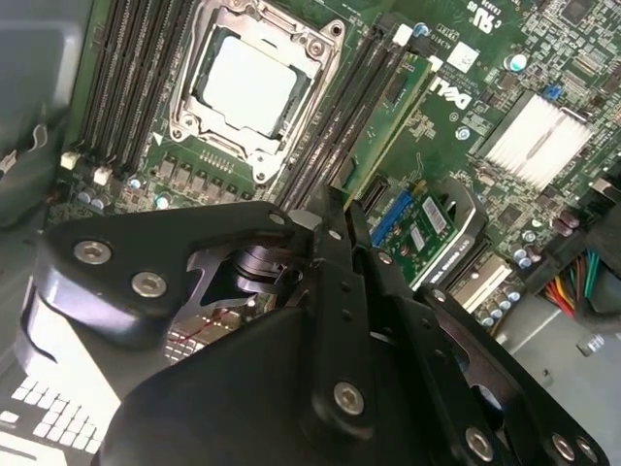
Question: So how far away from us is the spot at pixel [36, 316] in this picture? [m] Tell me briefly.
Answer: From where the picture was taken, the spot at pixel [36, 316] is about 0.074m away.

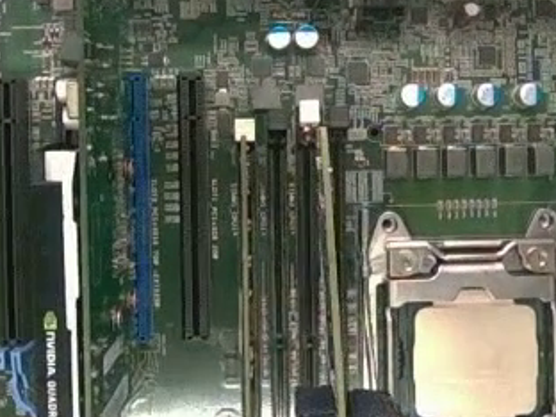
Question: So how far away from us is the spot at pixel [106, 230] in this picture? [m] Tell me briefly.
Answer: From where the picture was taken, the spot at pixel [106, 230] is about 0.193m away.

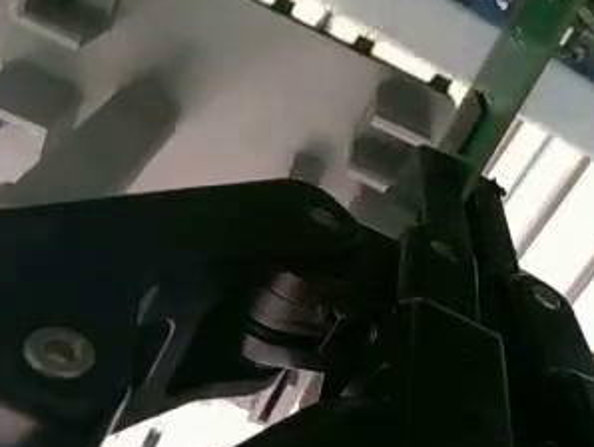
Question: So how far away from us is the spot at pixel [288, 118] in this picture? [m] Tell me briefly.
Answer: From where the picture was taken, the spot at pixel [288, 118] is about 0.376m away.

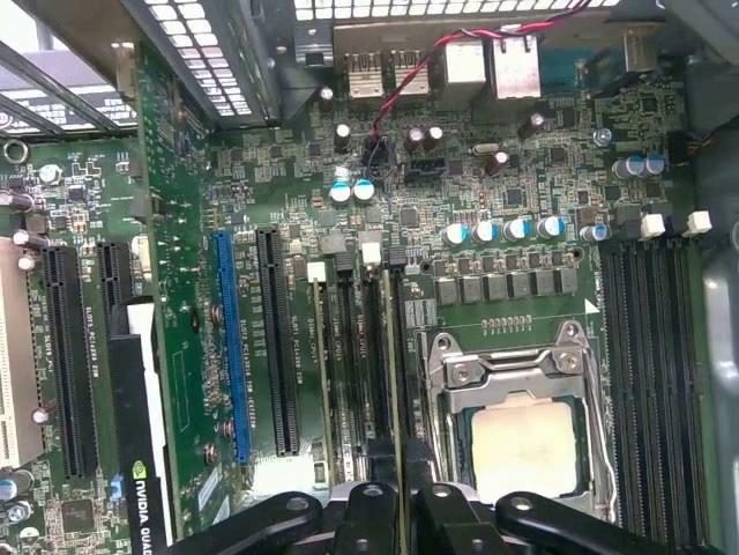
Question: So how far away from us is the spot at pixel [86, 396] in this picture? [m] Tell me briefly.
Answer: From where the picture was taken, the spot at pixel [86, 396] is about 0.180m away.

